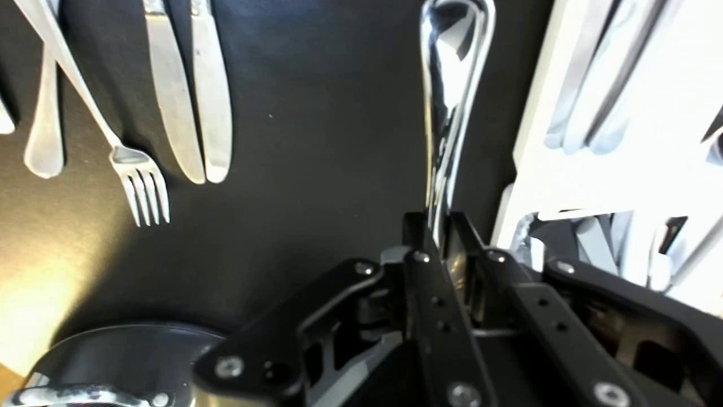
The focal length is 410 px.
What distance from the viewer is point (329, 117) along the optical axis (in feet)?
0.84

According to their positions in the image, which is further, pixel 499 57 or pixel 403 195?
pixel 403 195

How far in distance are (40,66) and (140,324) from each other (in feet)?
0.74

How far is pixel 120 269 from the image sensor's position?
325mm

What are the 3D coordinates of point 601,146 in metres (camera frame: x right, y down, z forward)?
(0.156, -0.039, 0.273)

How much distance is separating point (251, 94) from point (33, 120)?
12.8 centimetres

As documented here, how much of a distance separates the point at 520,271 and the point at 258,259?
0.811ft

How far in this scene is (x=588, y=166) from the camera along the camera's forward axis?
27.7 centimetres

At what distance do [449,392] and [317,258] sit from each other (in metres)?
0.27

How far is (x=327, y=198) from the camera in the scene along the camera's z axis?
11.66 inches

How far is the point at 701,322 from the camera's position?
0.10 m

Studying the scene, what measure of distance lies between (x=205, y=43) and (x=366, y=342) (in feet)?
0.59

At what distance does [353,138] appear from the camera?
267mm

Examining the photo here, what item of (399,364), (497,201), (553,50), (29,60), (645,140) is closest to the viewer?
(399,364)

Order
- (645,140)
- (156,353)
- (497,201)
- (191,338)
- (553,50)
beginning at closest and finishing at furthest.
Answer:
1. (553,50)
2. (645,140)
3. (497,201)
4. (156,353)
5. (191,338)

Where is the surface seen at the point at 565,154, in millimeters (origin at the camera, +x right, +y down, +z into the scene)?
(132, -33, 272)

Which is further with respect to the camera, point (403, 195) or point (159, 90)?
point (403, 195)

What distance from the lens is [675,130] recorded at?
0.790ft

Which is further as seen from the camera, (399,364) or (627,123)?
(627,123)

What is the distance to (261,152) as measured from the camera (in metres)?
0.27

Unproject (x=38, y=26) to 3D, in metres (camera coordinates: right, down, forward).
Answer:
(-0.161, -0.088, 0.206)

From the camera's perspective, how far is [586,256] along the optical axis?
29.9 cm

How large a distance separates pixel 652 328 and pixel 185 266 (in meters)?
0.31
